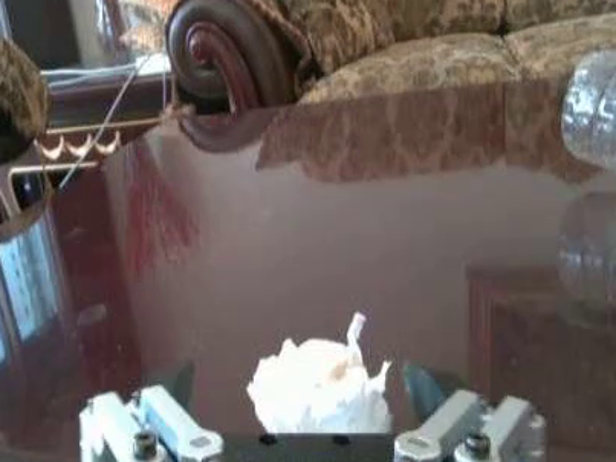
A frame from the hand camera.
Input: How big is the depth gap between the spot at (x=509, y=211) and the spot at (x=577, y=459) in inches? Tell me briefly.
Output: Close to 6 in.
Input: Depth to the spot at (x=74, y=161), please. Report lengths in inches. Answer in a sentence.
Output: I'd say 56 in.
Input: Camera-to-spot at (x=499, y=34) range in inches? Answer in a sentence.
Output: The camera is 59 in from the spot at (x=499, y=34).
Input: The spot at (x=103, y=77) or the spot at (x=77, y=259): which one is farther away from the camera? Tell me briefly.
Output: The spot at (x=103, y=77).
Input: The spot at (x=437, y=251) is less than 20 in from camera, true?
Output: yes
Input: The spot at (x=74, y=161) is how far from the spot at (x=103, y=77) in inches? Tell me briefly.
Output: About 8 in.
